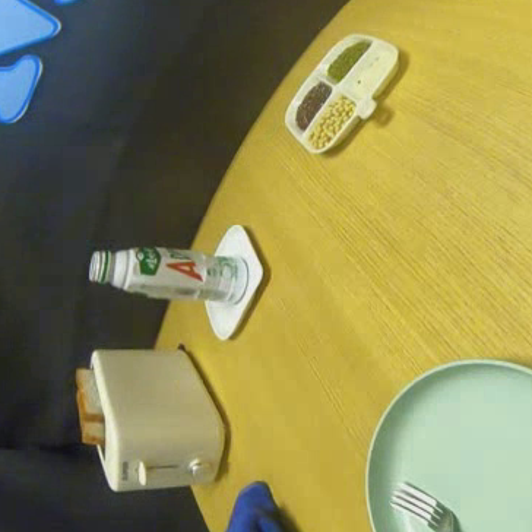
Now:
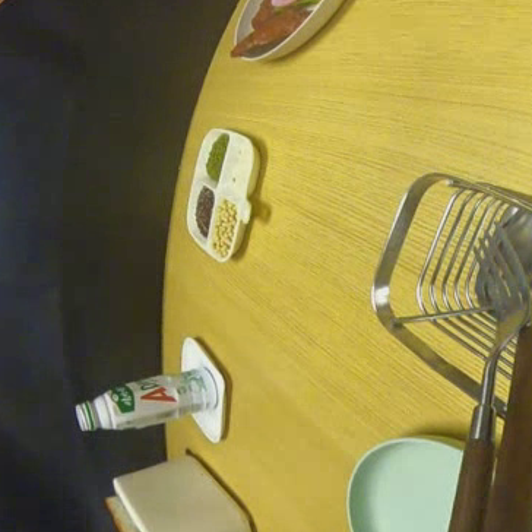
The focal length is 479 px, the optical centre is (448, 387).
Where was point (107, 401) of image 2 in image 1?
[130, 257]
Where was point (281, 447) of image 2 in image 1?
[300, 359]
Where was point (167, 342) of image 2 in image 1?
[206, 227]
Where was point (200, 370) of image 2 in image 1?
[238, 259]
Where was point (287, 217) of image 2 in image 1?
[410, 124]
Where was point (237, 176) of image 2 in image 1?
[365, 79]
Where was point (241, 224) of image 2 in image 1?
[355, 120]
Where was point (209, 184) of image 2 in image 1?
[328, 81]
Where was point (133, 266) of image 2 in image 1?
[206, 144]
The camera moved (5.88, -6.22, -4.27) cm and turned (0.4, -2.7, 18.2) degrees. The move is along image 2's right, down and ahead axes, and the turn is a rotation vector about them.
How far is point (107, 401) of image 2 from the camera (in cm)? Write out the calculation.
Same point in image 1: (130, 257)
Lens distortion: too large to triangulate
Depth ≈ 48.6 cm
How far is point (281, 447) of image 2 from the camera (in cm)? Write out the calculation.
Same point in image 1: (300, 359)
Lens distortion: too large to triangulate
Depth ≈ 50.6 cm
